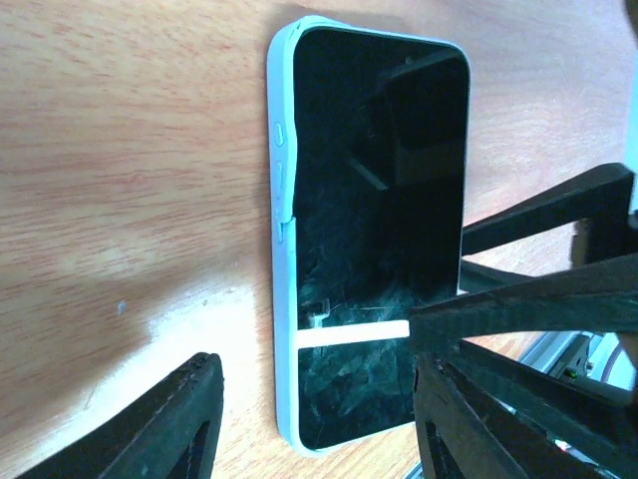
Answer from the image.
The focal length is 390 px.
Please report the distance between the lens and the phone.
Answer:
13.3 centimeters
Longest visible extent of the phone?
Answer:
15.1 centimeters
